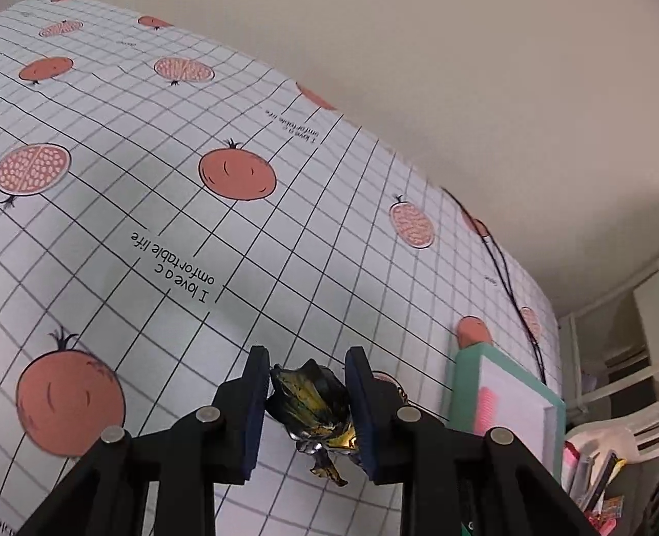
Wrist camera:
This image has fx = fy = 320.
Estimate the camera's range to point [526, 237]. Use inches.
Point [526, 237] sits about 18.4 in away.
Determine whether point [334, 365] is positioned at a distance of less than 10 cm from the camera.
no
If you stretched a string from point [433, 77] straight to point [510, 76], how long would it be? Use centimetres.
10.9 cm or so.
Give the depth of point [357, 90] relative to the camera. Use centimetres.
About 39.2 cm.
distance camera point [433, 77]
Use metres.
About 0.349 m from the camera.
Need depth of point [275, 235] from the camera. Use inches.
It's 9.3 in away.
